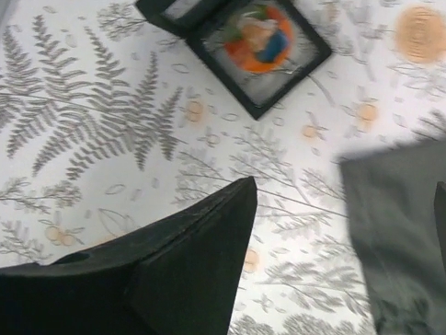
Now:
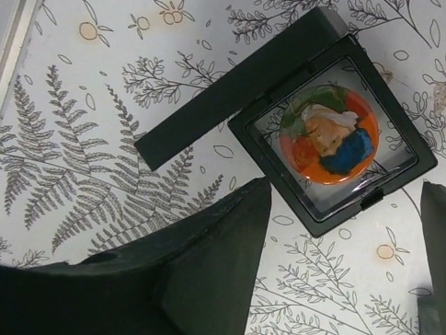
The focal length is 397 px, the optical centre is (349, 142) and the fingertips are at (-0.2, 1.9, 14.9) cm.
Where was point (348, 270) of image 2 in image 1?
[285, 151]
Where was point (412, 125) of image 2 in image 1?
[314, 31]
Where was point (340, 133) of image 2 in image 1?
[265, 34]
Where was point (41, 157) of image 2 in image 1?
[26, 92]
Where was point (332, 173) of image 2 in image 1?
[263, 63]
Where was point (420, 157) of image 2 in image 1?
[322, 50]
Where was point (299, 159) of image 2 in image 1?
[239, 56]
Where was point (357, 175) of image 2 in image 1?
[280, 64]
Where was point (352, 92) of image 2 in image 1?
[271, 8]
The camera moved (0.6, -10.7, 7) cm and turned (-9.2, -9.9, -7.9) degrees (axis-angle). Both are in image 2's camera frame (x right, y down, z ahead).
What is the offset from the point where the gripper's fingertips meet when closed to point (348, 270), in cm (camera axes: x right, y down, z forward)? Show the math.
In image 1: (285, 151)
Lens distortion: small
With the camera's turn undone = (285, 151) rotated by (9.2, 9.9, 7.9) degrees = (358, 83)
Shift in y = 83 − 270 = -187 px
Pixels from centre = 83 − 142 = -59 px
Depth = (focal length × move down − pixels from centre × move ahead) ÷ shift = (397 × (-10.7) − (-59) × 7) ÷ (-187) = (-4247.9 − (-413)) ÷ (-187) = -3834.9 ÷ (-187) = 20.5 cm
Right of the camera = (x − centre x) × depth ÷ focal length = (348 − 349) × 20.5 ÷ 397 = -0.1 cm
Down from the camera = (y − centre y) × depth ÷ focal length = (270 − 142) × 20.5 ÷ 397 = 6.6 cm
Offset = (right, down, depth) − fingertips = (-0.1, 6.6, 20.5) − (-0.2, 1.9, 14.9) = (0.1, 4.7, 5.6) cm
Would closing now pinch that exact spot? no
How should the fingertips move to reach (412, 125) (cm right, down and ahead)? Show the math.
In image 1: (314, 31)
Lens distortion: small
With the camera's turn undone = (314, 31) rotated by (9.2, 9.9, 7.9) degrees = (404, -41)
Shift in y = -41 − 125 = -166 px
Pixels from centre = -41 − 142 = -183 px
Depth = (focal length × move down − pixels from centre × move ahead) ÷ shift = (397 × (-10.7) − (-183) × 7) ÷ (-166) = (-4247.9 − (-1281)) ÷ (-166) = -2966.9 ÷ (-166) = 17.9 cm
Right of the camera = (x − centre x) × depth ÷ focal length = (412 − 349) × 17.9 ÷ 397 = 2.8 cm
Down from the camera = (y − centre y) × depth ÷ focal length = (125 − 142) × 17.9 ÷ 397 = -0.8 cm
Offset = (right, down, depth) − fingertips = (2.8, -0.8, 17.9) − (-0.2, 1.9, 14.9) = (3.0, -2.7, 3.0) cm
Would closing now pinch that exact spot? no
